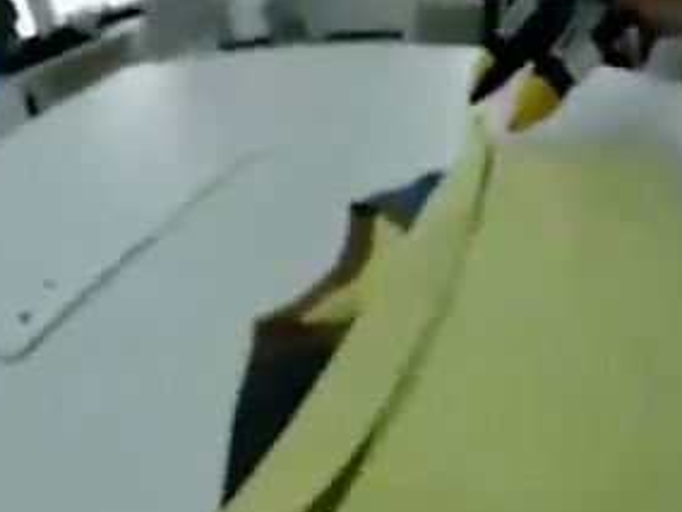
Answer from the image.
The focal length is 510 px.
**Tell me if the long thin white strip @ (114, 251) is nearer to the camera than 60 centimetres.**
Yes

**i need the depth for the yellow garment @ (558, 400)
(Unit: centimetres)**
19.2 centimetres

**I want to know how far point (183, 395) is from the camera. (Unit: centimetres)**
21.7 centimetres

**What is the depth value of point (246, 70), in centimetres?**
75.5 centimetres

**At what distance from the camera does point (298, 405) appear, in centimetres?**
19.6 centimetres

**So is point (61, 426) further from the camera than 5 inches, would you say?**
Yes

